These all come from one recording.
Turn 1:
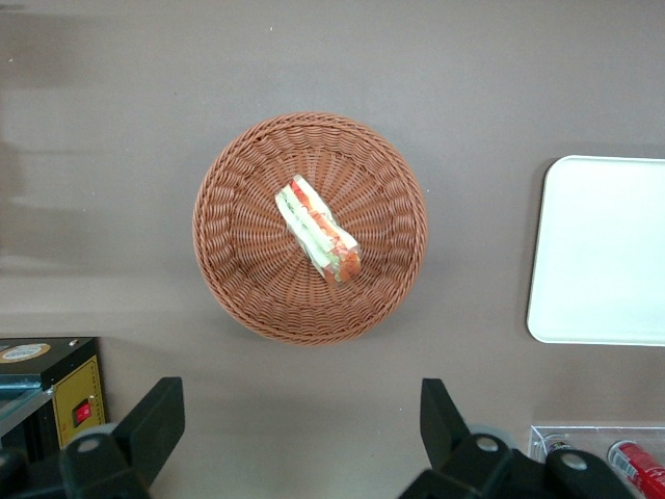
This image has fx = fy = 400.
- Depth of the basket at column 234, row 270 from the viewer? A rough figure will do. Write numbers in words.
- twenty-one inches
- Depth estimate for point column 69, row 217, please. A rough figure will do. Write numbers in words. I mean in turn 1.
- twenty-two inches
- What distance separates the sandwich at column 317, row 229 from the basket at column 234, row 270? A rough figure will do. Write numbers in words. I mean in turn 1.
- six inches
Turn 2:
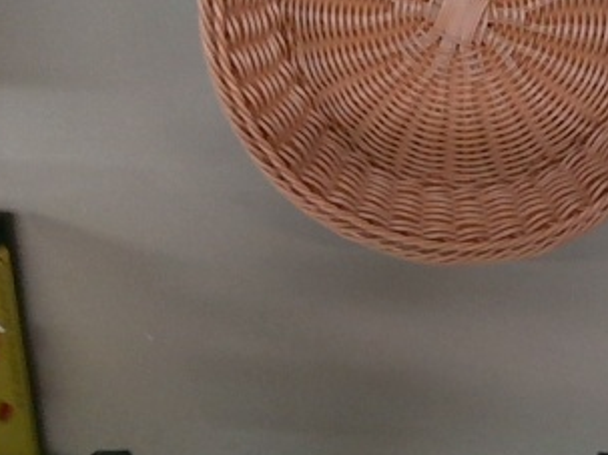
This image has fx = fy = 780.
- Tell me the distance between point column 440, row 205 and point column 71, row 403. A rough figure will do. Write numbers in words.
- thirteen inches
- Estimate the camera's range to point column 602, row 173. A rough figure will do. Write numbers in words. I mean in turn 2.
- seventeen inches
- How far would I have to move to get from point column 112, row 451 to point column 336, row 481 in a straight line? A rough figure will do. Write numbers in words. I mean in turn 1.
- twenty-four inches
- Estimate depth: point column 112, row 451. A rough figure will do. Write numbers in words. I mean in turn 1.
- four inches
